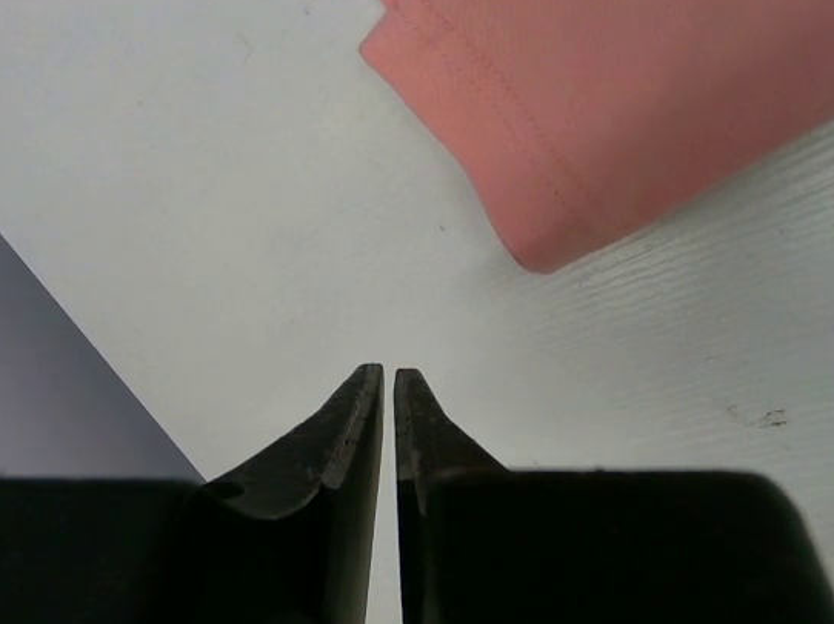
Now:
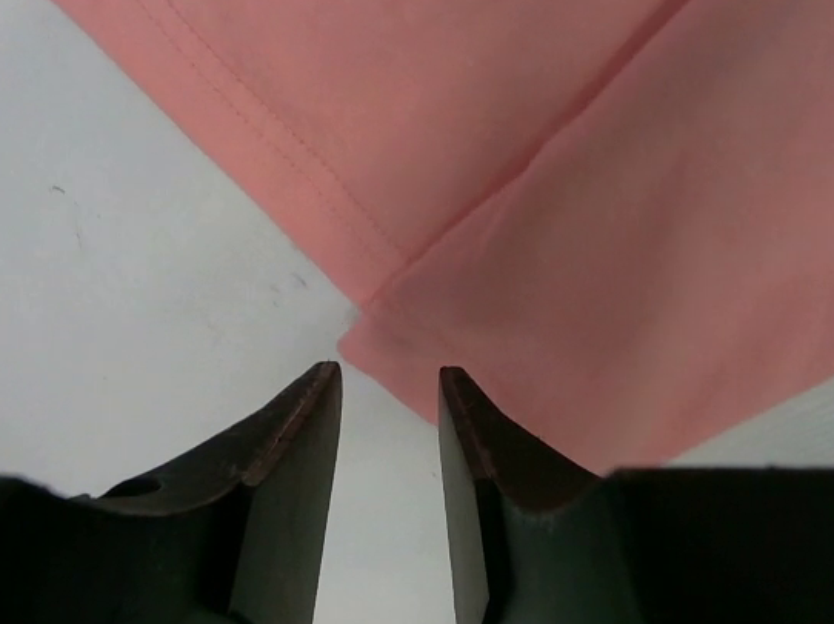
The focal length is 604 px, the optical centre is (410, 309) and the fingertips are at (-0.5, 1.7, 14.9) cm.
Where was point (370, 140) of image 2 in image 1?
out of view
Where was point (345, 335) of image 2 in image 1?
[372, 36]
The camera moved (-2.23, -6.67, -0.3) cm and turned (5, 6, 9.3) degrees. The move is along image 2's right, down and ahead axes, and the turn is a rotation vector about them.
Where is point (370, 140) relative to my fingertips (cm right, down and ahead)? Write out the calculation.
Same point in image 1: out of view, so can't triangulate
Depth ≈ 15.6 cm
Right of the camera = (x − centre x) × depth / focal length = (370 − 410) × 15.6 / 604 = -1.0 cm
Down from the camera = (y − centre y) × depth / focal length = (140 − 309) × 15.6 / 604 = -4.4 cm
From the fingertips = (right, down, depth) − fingertips = (-1.0, -4.4, 15.6) − (-0.5, 1.7, 14.9) = (-0.5, -6.1, 0.7) cm
Between the fingers? no
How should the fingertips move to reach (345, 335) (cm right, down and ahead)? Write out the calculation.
Same point in image 1: (372, 36)
Lens distortion: small
With the camera's turn undone = (372, 36) rotated by (-5, -6, -9.3) degrees = (272, 108)
Disparity in y = 108 − 335 = -227 px
Pixels from centre = 108 − 309 = -201 px
Depth = (focal length × move down − pixels from centre × move ahead) / disparity = (604 × (-6.67) − (-201) × (-0.3)) / (-227) = (-4028.68 − 60.3) / (-227) = -4088.98 / (-227) = 18.0 cm
Right of the camera = (x − centre x) × depth / focal length = (345 − 410) × 18.0 / 604 = -1.9 cm
Down from the camera = (y − centre y) × depth / focal length = (335 − 309) × 18.0 / 604 = 0.8 cm
From the fingertips = (right, down, depth) − fingertips = (-1.9, 0.8, 18.0) − (-0.5, 1.7, 14.9) = (-1.4, -0.9, 3.1) cm
Between the fingers? no
